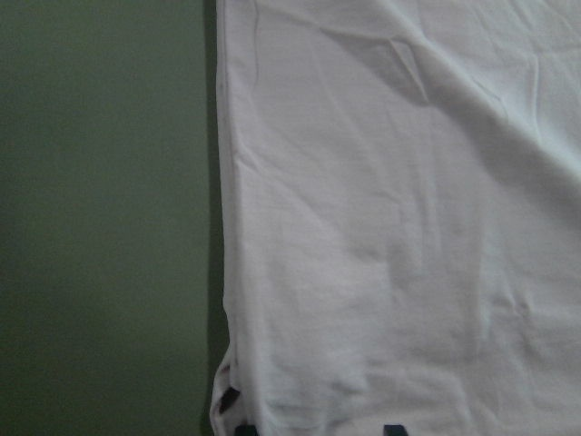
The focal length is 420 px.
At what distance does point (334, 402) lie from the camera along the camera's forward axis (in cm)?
17.0

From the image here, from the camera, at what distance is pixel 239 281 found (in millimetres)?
174

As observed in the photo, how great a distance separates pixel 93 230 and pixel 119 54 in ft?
0.26

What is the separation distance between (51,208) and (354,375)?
14.0 centimetres

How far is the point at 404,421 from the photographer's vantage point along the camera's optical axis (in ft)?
0.57

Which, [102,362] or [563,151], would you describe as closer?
[102,362]

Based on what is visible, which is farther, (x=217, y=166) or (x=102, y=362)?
(x=217, y=166)

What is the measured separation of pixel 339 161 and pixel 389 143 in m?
0.03

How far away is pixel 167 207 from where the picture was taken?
17.7 cm

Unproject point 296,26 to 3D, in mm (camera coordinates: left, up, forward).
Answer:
(-3, 94, 205)

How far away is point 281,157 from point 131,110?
0.07m

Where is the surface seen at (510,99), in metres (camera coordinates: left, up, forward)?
(-0.114, 0.063, 0.219)

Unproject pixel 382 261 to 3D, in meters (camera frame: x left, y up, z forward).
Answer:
(-0.041, -0.018, 0.187)

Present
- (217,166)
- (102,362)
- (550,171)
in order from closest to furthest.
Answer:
(102,362) → (217,166) → (550,171)

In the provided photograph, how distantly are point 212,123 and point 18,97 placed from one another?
0.08 meters

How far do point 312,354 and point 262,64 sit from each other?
132 millimetres

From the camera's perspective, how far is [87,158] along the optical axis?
17.6 centimetres

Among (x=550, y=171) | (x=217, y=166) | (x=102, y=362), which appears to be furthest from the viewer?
(x=550, y=171)

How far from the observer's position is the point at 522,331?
19.1cm

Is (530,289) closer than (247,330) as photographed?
No

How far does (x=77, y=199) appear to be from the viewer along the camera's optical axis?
0.563 ft

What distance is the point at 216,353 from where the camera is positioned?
0.551 feet

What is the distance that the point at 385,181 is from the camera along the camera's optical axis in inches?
7.71
